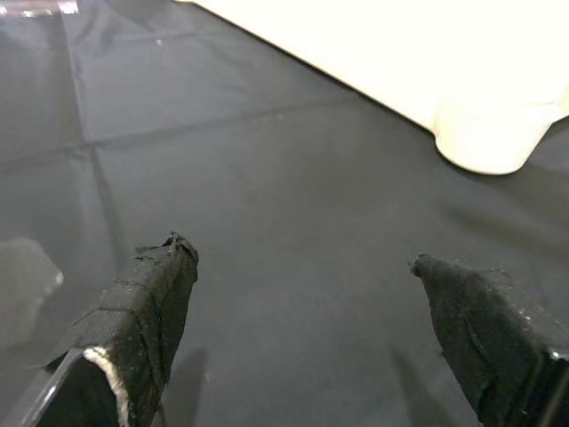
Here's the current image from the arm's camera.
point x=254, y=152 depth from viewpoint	0.246 metres
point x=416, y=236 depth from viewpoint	0.199 metres
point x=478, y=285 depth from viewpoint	0.078 metres
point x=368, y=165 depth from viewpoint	0.240 metres
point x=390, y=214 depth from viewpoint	0.209 metres
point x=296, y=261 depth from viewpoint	0.182 metres
